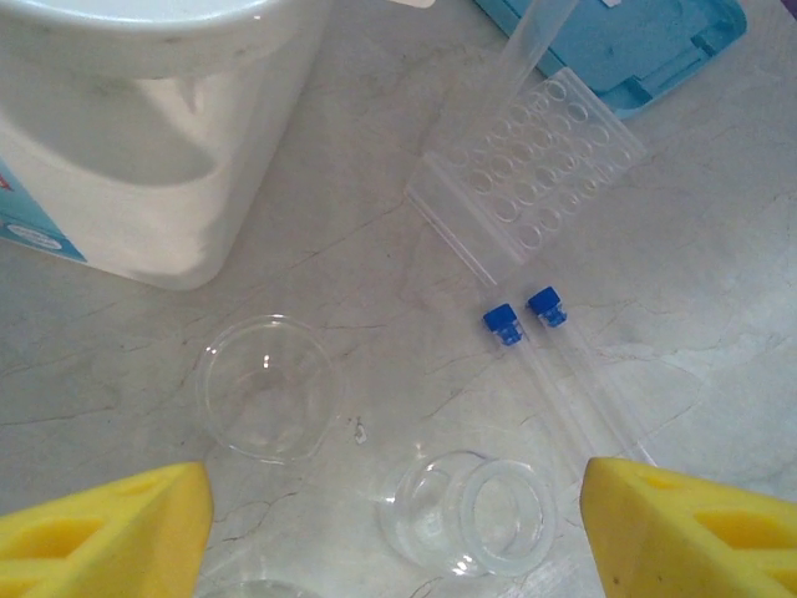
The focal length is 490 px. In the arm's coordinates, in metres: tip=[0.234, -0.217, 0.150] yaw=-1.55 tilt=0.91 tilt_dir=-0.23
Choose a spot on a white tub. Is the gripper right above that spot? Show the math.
White tub: pixel (163, 150)
Where the gripper would land: (299, 504)
Offset right in the picture: about -0.054 m
Offset up in the picture: about 0.071 m
Picture right, in the arm's axes = (cos(yaw), sin(yaw)) = (cos(-1.55), sin(-1.55)) = (0.021, -1.000)
Picture up, in the arm's axes = (-sin(yaw), cos(yaw)) = (1.000, 0.021)
Move = offset right * picture right + offset up * picture up = -0.054 * (0.021, -1.000) + 0.071 * (1.000, 0.021) = (0.070, 0.055) m
New position = tip + move = (0.234, -0.217) + (0.070, 0.055) = (0.304, -0.162) m
Length of the move = sqrt(0.070^2 + 0.055^2) = 0.089 m
Lined up (within 0.02 m)? 0.089 >= 0.02, so no
